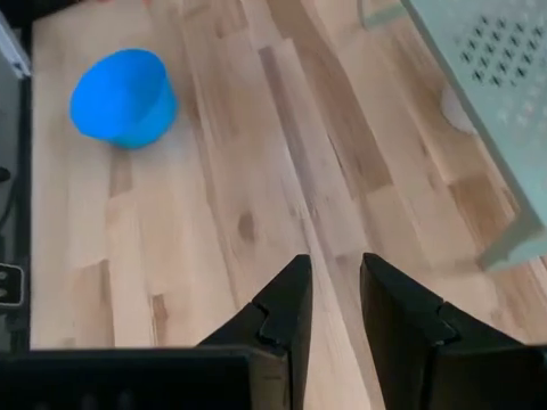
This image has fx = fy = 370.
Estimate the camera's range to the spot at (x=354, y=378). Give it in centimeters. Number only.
30.4
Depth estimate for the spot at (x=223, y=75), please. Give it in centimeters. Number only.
46.4
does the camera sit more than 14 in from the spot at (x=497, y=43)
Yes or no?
No
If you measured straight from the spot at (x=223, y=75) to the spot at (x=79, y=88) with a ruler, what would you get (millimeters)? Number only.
170
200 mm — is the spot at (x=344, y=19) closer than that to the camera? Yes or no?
No
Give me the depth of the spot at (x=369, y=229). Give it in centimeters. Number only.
34.6
